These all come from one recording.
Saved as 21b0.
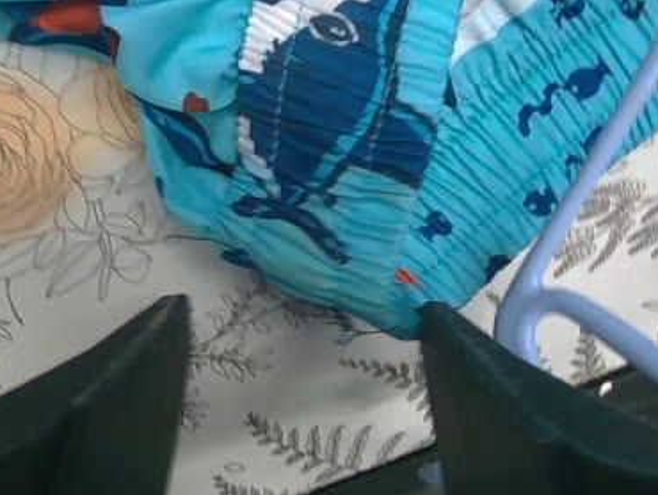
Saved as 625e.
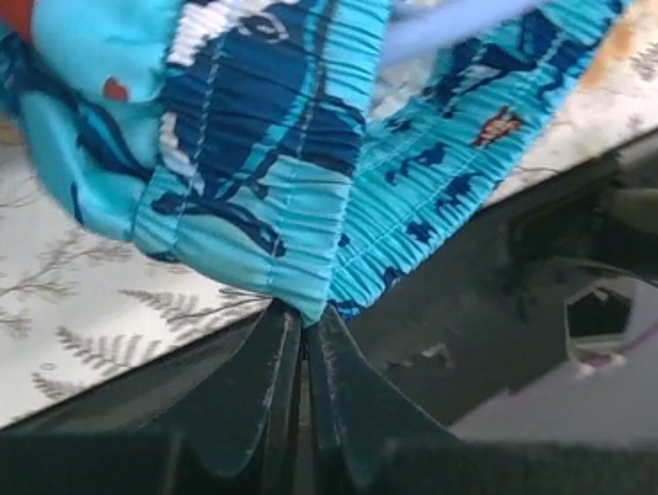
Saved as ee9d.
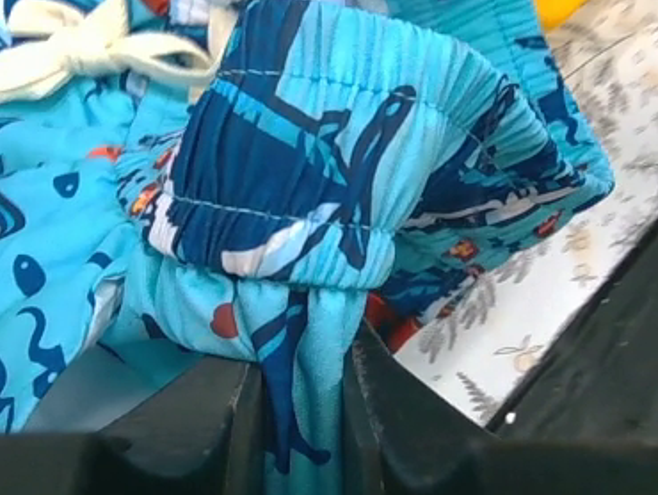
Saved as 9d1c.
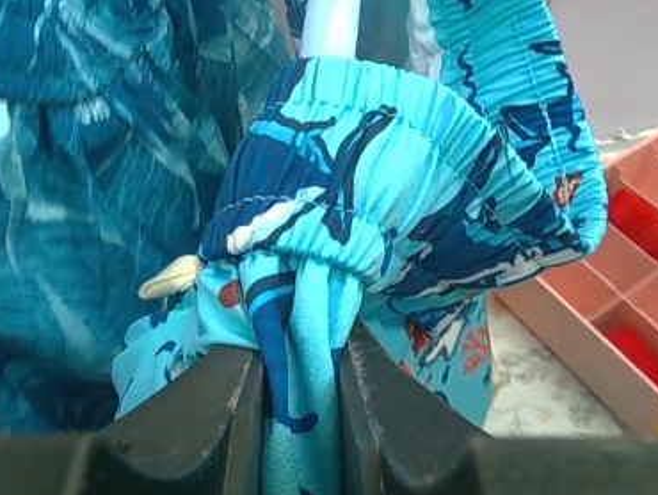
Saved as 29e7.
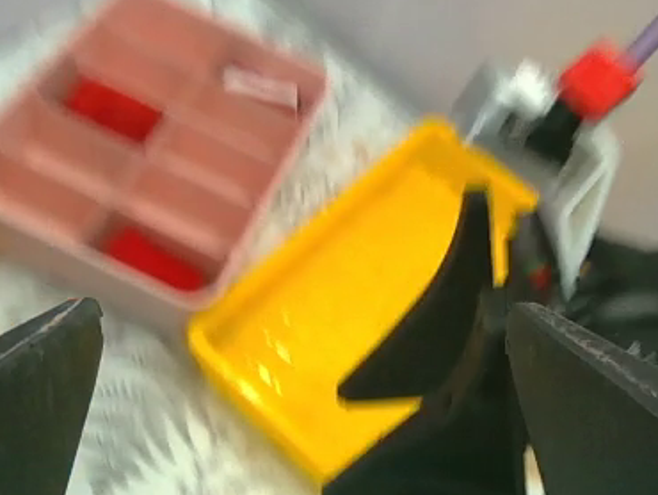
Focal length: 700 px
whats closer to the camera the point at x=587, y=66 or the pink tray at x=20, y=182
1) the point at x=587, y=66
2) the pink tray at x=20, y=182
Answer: 1) the point at x=587, y=66
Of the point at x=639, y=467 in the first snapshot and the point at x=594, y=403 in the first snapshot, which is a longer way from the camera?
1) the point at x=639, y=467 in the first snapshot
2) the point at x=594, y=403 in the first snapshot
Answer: 2) the point at x=594, y=403 in the first snapshot
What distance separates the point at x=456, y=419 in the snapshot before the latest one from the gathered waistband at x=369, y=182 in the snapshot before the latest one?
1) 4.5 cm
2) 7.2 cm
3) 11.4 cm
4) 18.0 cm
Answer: 1) 4.5 cm
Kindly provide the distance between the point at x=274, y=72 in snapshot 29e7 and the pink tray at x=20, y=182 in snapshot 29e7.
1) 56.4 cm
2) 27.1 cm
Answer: 2) 27.1 cm
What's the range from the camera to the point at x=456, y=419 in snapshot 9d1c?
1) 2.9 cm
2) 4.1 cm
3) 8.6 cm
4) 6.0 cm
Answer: 3) 8.6 cm
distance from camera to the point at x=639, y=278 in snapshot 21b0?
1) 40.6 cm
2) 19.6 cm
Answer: 2) 19.6 cm
